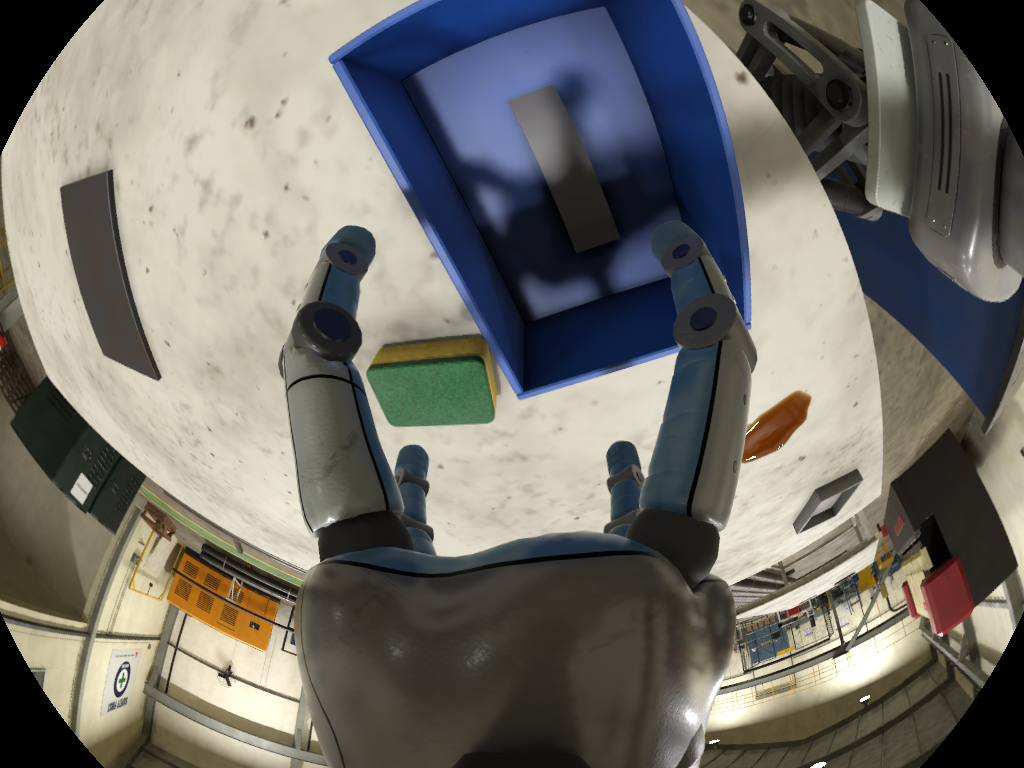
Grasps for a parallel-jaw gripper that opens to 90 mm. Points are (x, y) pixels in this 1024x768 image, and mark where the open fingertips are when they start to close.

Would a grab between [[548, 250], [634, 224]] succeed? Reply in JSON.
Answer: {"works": true}

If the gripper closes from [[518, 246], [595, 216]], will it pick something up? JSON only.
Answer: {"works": false, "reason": "finger_hits_object"}

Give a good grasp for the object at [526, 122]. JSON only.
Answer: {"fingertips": [[541, 220], [620, 195]]}

